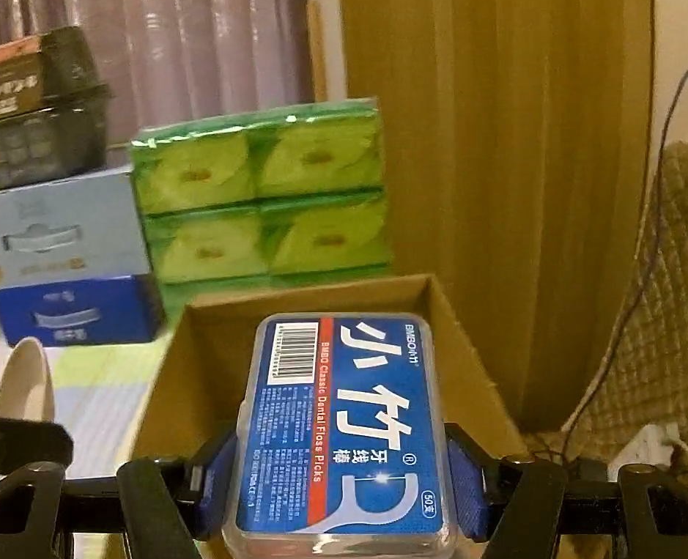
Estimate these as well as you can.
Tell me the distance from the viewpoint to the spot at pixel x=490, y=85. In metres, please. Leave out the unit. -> 0.737
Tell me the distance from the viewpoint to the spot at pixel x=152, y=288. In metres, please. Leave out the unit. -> 0.657
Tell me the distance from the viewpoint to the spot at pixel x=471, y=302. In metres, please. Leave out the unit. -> 0.883
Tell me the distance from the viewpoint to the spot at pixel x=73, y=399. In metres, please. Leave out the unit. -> 0.541
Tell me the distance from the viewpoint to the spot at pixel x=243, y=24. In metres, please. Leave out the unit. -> 1.383
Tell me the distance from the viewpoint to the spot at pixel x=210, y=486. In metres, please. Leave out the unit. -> 0.096
